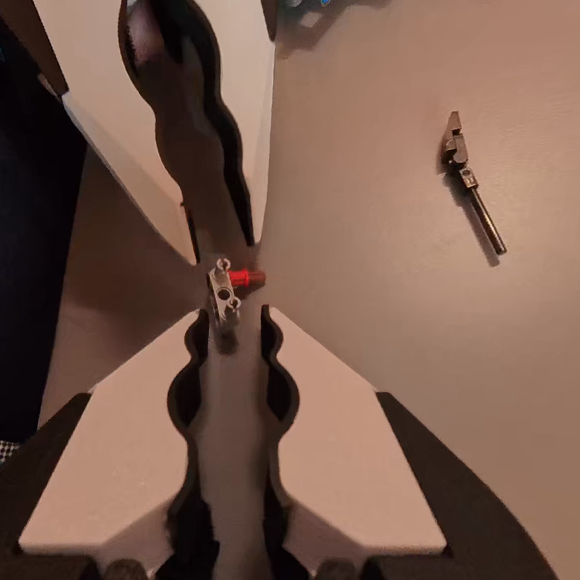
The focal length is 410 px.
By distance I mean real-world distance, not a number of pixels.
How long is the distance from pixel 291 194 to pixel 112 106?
0.079 m

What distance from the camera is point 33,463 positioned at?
0.215 feet

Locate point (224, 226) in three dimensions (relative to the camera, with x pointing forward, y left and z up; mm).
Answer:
(183, 30, 26)

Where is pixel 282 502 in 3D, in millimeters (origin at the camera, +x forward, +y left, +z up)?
(67, 2, -37)

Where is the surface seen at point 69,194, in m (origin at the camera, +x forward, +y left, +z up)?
(0.206, 0.114, 0.048)

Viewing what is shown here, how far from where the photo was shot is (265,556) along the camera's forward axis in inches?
5.10

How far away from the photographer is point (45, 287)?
17.7cm

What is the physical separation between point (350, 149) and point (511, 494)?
14.1 centimetres

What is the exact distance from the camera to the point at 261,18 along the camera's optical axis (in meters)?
0.146

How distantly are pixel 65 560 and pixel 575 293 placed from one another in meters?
0.163

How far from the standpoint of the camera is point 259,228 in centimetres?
16.0

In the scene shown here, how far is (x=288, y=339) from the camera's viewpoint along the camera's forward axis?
113 mm

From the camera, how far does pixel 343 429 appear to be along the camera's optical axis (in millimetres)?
83

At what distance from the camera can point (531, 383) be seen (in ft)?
0.462

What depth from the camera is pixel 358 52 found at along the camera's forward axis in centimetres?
20.5
